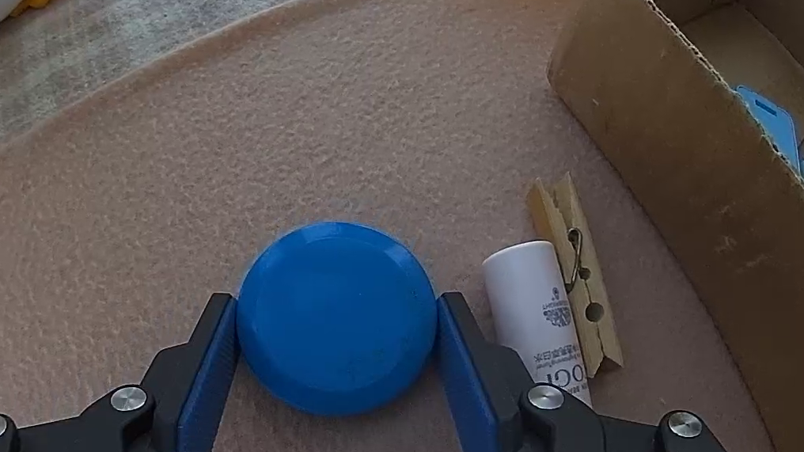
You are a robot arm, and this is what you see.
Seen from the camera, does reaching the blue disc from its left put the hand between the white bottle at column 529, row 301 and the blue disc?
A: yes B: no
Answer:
B
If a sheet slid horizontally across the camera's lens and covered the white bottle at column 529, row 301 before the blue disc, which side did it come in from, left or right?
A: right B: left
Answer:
A
